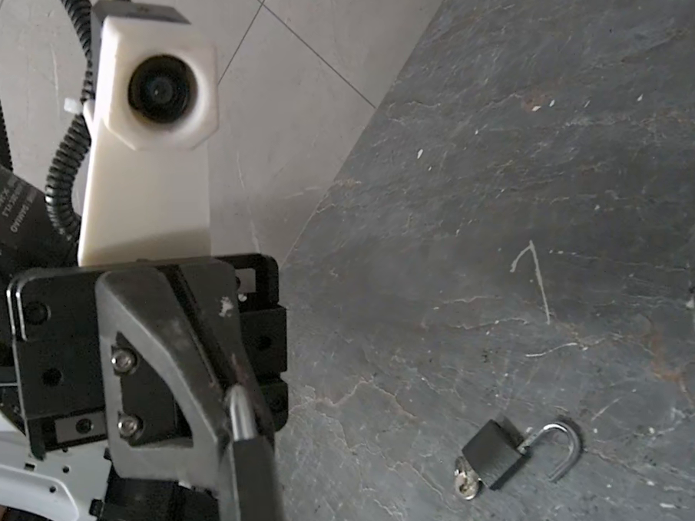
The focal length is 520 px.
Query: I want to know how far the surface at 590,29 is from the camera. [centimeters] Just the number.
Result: 47.6
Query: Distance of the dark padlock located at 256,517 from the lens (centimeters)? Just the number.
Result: 9.0
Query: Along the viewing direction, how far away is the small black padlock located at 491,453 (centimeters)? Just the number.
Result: 33.1
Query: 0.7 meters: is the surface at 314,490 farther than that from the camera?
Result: no
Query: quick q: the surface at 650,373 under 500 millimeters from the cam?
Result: yes
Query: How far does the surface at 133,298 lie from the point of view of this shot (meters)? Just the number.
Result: 0.149
